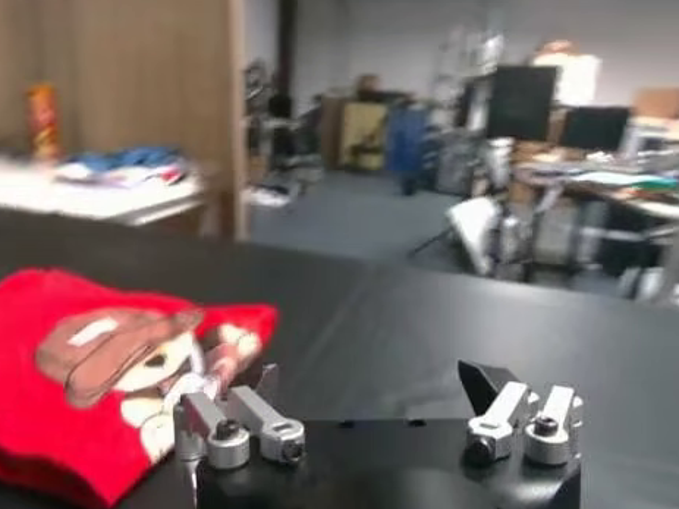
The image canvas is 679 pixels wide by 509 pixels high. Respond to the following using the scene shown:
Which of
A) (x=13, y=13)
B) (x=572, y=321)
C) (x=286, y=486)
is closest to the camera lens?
(x=286, y=486)

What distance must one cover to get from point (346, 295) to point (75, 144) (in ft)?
4.37

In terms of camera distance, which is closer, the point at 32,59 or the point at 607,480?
the point at 607,480

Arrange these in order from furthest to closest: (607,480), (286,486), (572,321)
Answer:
(572,321) → (607,480) → (286,486)

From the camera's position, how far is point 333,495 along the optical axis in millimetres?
132

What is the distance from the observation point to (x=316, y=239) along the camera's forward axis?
3334 millimetres

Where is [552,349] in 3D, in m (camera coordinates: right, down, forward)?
(0.197, 0.088, 0.442)

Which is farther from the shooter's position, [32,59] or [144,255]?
[32,59]

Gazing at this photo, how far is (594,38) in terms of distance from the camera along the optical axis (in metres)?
5.09

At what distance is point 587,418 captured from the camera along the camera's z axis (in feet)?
1.14

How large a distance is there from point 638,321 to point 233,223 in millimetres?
1079

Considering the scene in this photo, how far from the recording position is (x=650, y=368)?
429mm

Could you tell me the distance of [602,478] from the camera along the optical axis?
290 millimetres

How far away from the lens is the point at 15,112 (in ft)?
4.74

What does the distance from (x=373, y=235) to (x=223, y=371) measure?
3.27 m

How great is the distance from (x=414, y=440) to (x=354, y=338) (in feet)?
0.87

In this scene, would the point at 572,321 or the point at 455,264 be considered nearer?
the point at 572,321

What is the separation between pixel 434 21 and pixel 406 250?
341.2cm

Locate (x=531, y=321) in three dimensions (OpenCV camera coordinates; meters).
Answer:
(0.200, 0.070, 0.496)

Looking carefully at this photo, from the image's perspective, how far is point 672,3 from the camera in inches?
191.57

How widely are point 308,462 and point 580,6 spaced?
6.17 metres

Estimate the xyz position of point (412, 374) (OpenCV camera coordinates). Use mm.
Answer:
(58, 94, 378)

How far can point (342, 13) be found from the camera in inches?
223.65
